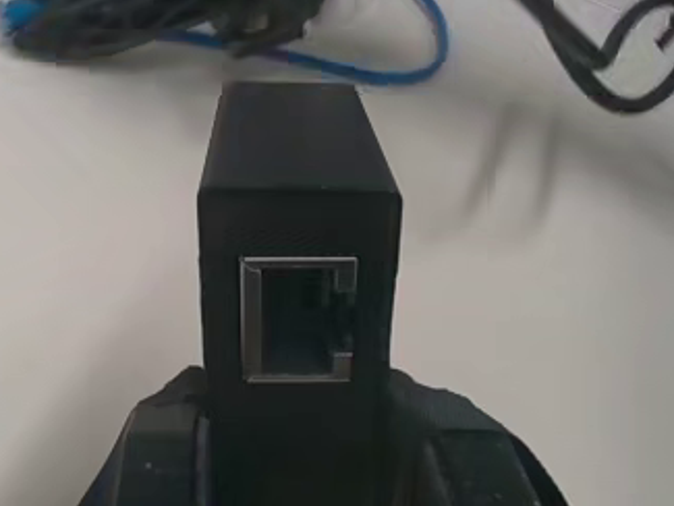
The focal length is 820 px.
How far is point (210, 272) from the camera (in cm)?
8.2
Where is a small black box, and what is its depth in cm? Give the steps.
Pixel: (297, 191)
Edge pixels: (204, 352), (388, 352)
Size in the image = 388 − 204 = 184 px
Physical size ≈ 1.9 cm
Depth = focal length × physical size ÷ size in the image = 820 × 1.9 ÷ 184 = 8.5 cm
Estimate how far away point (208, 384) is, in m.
0.09
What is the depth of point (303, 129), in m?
0.10
